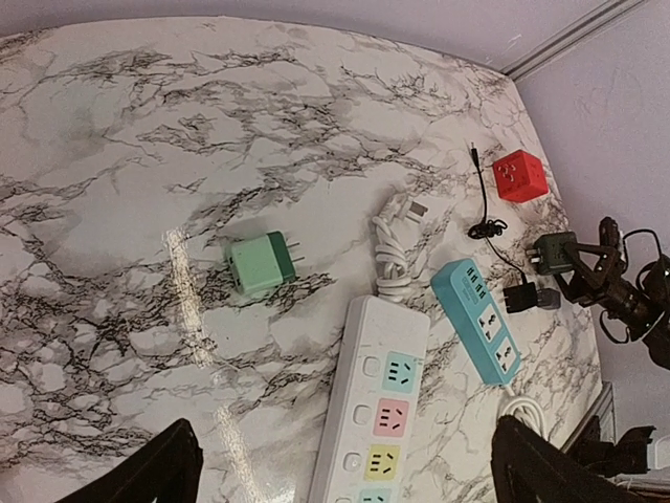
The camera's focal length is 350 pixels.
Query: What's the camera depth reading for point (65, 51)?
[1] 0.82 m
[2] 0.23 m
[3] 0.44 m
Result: 2
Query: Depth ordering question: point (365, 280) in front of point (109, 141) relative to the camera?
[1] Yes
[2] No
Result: 2
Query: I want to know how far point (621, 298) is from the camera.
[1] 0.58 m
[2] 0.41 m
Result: 2
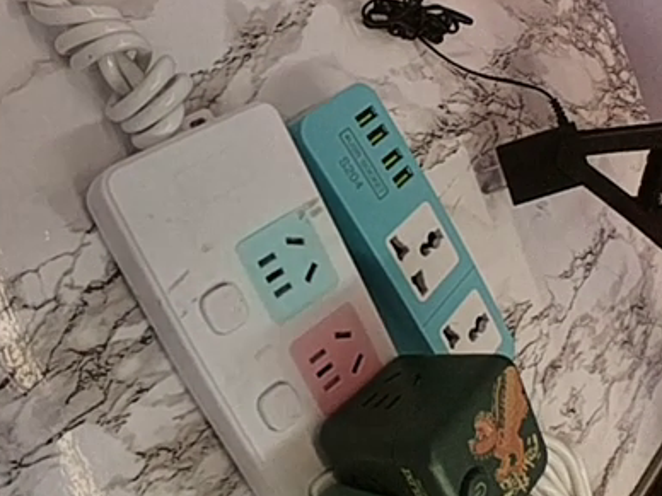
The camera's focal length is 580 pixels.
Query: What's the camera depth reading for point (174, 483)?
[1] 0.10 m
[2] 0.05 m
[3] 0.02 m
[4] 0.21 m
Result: 4
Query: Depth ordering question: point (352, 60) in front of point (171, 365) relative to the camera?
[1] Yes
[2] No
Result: 2
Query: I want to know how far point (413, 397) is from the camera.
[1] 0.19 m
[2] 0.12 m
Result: 1
